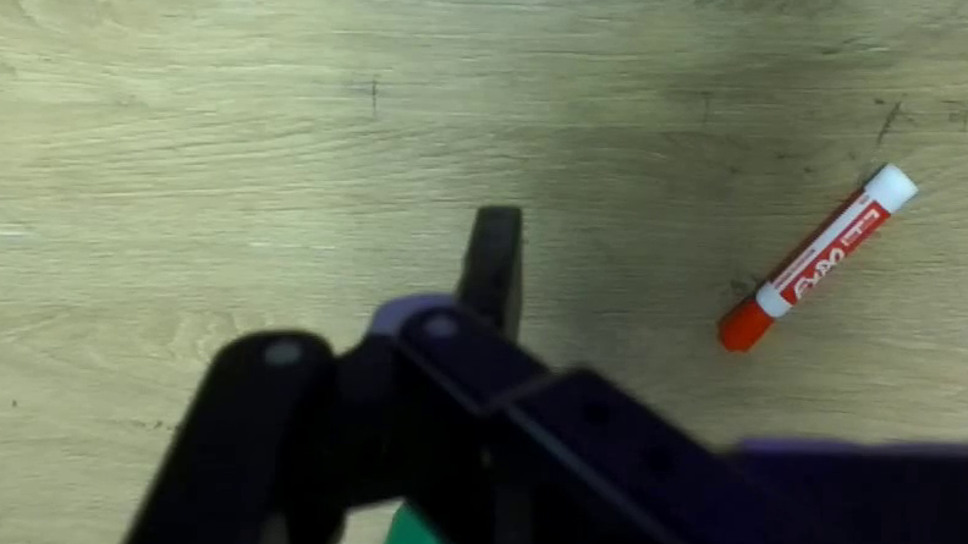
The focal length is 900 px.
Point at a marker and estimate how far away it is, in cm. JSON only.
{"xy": [886, 192], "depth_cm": 42.2}
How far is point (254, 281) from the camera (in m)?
0.442
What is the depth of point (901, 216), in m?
0.437
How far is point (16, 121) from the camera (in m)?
0.411
